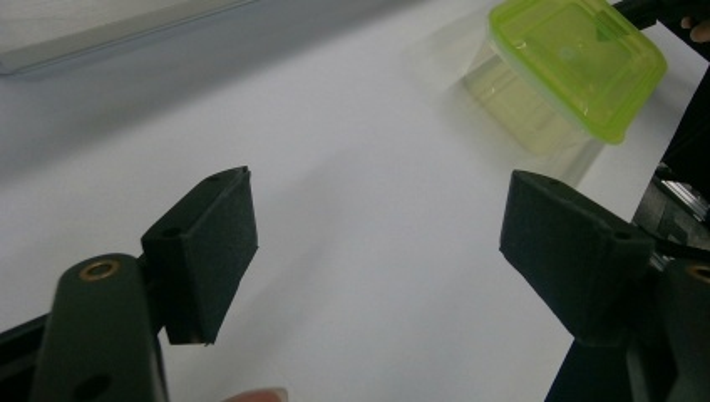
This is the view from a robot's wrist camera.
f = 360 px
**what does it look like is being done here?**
handling a plastic container on a table

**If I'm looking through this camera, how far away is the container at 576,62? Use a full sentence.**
The depth of the container at 576,62 is 23.5 centimeters.

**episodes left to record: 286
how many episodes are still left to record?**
there are 286 episodes left to record.

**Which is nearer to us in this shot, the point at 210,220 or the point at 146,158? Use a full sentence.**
From the camera's viewpoint, the closer of the point at 210,220 and the point at 146,158 is the point at 210,220.

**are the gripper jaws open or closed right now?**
the gripper is open.

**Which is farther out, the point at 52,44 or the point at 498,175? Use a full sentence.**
Checking the point at 52,44 against the point at 498,175, the farther from the camera turns out to be the point at 498,175.

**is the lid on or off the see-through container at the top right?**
the green lid is on it.

